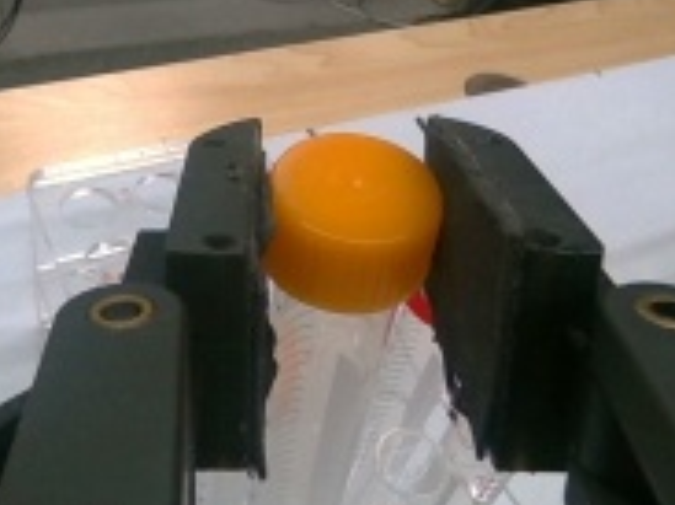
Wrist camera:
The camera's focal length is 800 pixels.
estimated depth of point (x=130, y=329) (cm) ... 6.9
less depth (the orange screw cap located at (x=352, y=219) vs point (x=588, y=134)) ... orange screw cap located at (x=352, y=219)
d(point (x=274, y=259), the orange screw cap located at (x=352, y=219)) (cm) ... 1.2
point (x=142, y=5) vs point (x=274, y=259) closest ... point (x=274, y=259)
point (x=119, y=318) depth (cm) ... 7.3
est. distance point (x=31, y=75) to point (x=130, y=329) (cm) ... 154.1
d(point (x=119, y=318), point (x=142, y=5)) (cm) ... 177.8
